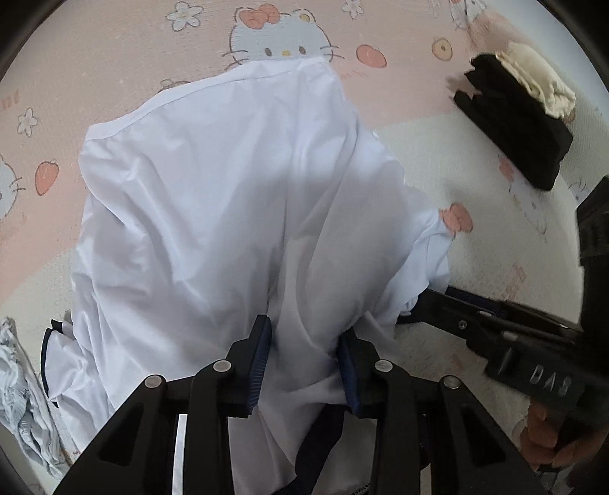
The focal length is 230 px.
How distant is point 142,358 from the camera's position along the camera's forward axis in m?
0.122

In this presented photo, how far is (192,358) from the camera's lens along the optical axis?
0.423 feet

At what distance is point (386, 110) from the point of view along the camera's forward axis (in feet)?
0.808

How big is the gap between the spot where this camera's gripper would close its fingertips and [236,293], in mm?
50

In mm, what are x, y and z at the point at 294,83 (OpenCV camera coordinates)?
(-10, -240, 257)

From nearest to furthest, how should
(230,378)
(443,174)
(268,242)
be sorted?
(230,378) → (268,242) → (443,174)

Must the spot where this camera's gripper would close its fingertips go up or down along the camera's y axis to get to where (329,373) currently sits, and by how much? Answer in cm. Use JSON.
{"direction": "down", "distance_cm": 2.3}

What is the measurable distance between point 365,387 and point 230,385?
0.160 feet

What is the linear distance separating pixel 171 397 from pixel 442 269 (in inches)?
6.69

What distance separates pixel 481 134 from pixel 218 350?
45.2 centimetres

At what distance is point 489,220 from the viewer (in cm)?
18.7

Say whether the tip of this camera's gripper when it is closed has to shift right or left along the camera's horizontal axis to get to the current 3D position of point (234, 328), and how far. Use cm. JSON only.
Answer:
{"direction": "left", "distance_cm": 4.3}

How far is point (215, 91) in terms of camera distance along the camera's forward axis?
23.4 cm

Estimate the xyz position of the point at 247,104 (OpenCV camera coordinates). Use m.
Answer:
(-0.065, -0.185, 0.234)

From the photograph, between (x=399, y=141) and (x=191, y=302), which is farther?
(x=399, y=141)

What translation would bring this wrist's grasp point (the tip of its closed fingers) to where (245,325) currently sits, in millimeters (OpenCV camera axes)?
(-36, 9, 14)

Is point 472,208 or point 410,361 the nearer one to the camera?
point 410,361

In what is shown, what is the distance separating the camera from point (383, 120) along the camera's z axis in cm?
23.5

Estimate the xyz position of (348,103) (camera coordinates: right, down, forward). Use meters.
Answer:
(0.059, -0.194, 0.244)

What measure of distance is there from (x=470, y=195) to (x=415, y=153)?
7.6 cm

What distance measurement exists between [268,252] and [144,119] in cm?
25.8

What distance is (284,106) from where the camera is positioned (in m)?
0.235

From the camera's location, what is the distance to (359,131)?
21.1 centimetres

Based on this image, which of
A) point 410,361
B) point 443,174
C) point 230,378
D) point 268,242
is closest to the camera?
point 230,378

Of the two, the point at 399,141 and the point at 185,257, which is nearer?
the point at 185,257

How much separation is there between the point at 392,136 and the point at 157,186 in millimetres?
254

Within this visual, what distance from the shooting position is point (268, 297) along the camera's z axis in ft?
0.510
